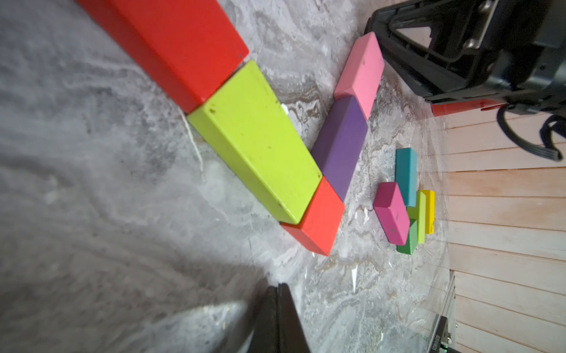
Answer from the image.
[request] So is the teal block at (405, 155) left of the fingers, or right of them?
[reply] Right, that's it.
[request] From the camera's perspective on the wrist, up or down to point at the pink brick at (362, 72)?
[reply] Up.
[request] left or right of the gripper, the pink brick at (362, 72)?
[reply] Right!
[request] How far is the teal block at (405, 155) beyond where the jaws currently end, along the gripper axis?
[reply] Approx. 14.3 centimetres.
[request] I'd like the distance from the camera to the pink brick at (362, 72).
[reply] That's 13.5 centimetres.
